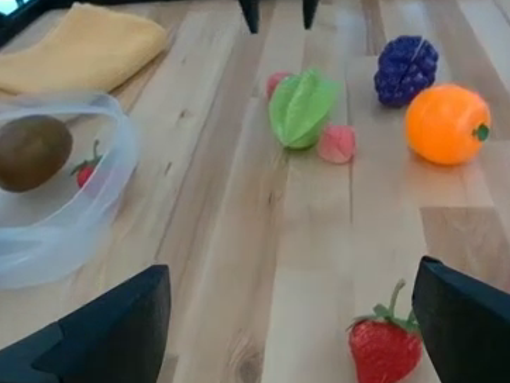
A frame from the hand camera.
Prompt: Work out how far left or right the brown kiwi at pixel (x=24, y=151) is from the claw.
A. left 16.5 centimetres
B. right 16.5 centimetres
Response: A

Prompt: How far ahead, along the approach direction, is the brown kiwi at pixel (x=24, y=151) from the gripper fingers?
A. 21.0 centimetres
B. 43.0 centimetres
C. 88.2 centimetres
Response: A

